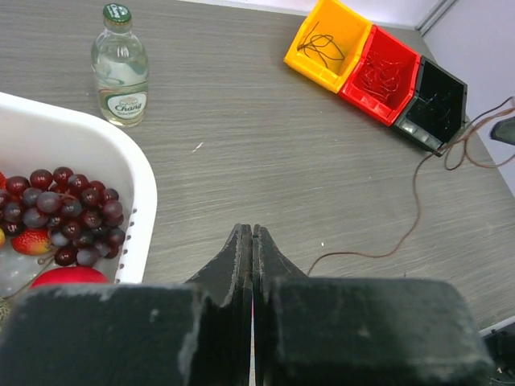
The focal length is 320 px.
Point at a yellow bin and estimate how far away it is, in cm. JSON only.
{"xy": [324, 52], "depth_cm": 67.0}
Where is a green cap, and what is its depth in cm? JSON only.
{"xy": [115, 12], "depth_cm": 31.7}
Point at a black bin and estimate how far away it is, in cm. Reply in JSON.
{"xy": [433, 118], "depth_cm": 65.3}
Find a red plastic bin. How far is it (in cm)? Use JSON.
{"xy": [380, 86], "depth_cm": 63.9}
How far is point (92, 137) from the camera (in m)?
0.293
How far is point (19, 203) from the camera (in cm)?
30.6
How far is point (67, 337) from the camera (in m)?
0.031
